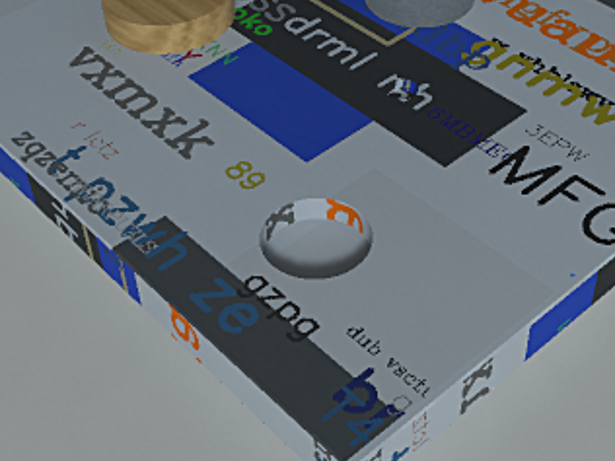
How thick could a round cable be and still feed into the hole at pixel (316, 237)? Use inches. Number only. 0.9
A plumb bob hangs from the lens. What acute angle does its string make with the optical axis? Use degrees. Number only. 45
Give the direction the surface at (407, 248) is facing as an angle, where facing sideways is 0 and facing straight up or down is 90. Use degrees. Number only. 90
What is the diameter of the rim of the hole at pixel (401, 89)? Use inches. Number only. 0.3
